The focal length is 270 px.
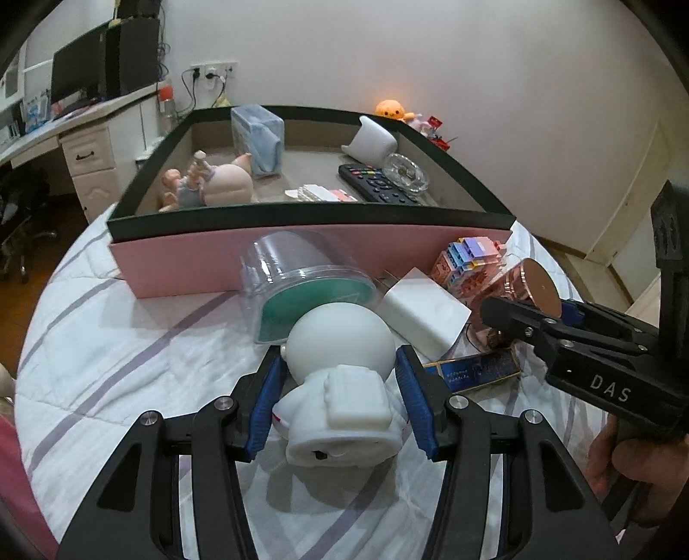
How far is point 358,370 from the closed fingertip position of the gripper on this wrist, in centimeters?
4.9

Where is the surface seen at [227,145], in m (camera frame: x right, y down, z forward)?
(-0.136, -0.169, 0.275)

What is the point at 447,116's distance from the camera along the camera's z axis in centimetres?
112.5

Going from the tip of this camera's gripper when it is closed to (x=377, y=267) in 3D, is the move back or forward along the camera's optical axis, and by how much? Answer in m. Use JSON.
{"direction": "forward", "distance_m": 0.036}

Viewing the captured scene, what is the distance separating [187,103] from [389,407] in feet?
4.87

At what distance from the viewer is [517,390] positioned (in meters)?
0.14

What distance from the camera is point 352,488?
0.09m

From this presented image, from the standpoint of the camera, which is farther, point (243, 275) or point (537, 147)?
point (537, 147)

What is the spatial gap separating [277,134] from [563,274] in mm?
365

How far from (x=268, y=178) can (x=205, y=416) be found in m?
0.23

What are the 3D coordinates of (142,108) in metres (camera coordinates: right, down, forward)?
(-0.836, -0.749, 0.712)

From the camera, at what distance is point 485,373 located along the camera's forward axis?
5.17 inches

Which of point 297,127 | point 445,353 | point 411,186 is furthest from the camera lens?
point 297,127

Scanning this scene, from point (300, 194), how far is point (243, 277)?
0.09 meters

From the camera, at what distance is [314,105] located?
107.6 centimetres

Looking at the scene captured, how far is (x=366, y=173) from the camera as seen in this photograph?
0.25 metres

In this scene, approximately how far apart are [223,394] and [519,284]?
6.52 inches

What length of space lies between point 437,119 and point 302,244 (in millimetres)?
1441

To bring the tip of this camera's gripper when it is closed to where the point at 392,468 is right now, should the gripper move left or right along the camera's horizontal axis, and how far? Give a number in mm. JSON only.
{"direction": "right", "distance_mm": 26}

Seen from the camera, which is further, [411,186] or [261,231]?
[411,186]

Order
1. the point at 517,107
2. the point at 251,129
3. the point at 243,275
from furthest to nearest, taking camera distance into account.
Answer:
1. the point at 517,107
2. the point at 251,129
3. the point at 243,275

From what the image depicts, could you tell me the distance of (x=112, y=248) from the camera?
0.10 meters

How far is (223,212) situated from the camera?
114mm

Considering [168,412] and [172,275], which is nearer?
[168,412]

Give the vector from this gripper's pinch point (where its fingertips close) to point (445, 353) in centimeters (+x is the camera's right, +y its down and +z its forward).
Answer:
(6.6, 0.9, 1.9)

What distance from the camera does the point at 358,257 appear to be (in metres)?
0.16

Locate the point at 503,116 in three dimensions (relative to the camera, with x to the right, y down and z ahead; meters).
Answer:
(0.964, -0.968, 1.090)
